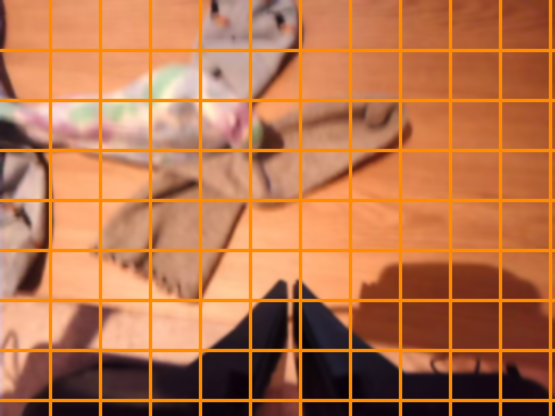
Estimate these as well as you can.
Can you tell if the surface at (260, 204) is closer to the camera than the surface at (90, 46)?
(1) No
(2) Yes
2

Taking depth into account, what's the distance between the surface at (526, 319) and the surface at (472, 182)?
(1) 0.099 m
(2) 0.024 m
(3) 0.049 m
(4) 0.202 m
1

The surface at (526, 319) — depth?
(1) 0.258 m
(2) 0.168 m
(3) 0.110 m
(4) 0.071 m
1

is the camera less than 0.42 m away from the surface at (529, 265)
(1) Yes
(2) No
1

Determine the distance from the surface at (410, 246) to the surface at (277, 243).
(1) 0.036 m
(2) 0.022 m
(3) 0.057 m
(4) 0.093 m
4

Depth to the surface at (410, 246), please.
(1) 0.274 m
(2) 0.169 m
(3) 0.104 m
1

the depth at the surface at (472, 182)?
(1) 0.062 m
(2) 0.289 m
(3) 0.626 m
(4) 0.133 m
2

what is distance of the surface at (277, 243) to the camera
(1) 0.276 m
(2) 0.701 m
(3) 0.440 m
1

